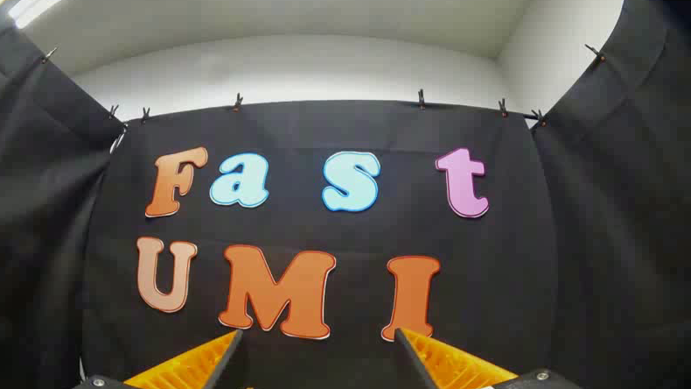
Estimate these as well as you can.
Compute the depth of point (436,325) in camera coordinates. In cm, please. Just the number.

69

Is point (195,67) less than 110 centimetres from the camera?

No.

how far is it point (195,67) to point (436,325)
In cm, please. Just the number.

246

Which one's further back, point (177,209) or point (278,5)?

point (278,5)

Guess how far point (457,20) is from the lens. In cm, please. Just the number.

169

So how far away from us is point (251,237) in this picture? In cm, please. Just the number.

83

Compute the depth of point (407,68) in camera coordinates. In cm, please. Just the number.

184

